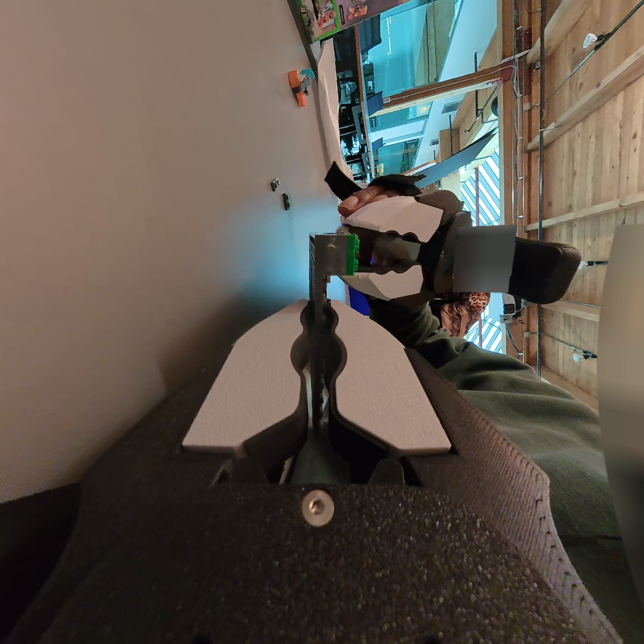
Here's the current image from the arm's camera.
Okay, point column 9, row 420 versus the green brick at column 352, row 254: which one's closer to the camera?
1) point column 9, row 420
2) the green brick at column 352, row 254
1) point column 9, row 420

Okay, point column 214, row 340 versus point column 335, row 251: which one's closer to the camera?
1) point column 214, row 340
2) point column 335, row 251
2) point column 335, row 251

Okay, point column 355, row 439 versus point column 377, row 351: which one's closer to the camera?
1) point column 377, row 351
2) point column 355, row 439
2) point column 355, row 439

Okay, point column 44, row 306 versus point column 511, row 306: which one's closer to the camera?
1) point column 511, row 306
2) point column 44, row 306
2) point column 44, row 306

